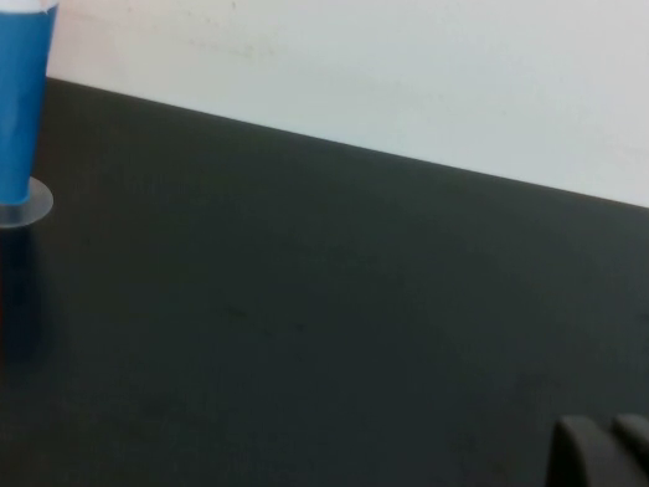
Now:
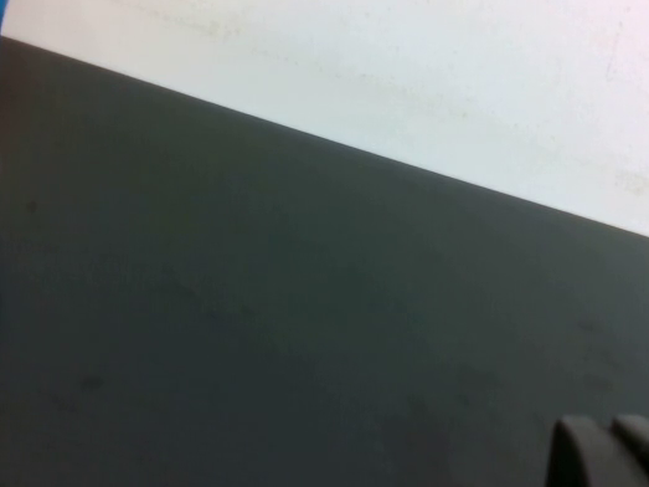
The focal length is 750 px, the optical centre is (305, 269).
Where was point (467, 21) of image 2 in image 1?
[498, 20]
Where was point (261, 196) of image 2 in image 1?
[305, 212]
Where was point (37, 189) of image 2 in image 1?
[91, 223]
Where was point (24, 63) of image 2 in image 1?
[69, 102]
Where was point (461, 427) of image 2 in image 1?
[523, 429]
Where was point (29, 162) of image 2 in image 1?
[81, 197]
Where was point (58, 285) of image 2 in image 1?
[117, 314]
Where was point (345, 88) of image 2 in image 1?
[381, 97]
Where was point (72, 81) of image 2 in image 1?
[116, 115]
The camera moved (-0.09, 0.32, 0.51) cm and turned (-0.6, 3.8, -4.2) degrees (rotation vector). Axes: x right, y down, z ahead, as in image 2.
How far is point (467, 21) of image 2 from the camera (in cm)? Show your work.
Same point in image 1: (498, 20)
Lens distortion: small
Without the rotation = (498, 20) rotated by (0.6, -3.8, 4.2) degrees = (464, 28)
Shift in y = 28 - 21 = 7 px, too small to triangulate
Estimated depth ≈ 54.0 cm
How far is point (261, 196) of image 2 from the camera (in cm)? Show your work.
Same point in image 1: (305, 212)
Lens distortion: small
Without the rotation = (305, 212) rotated by (0.6, -3.8, 4.2) degrees = (260, 202)
Shift in y = 202 - 196 = 6 px, too small to triangulate
Estimated depth ≈ 50.2 cm
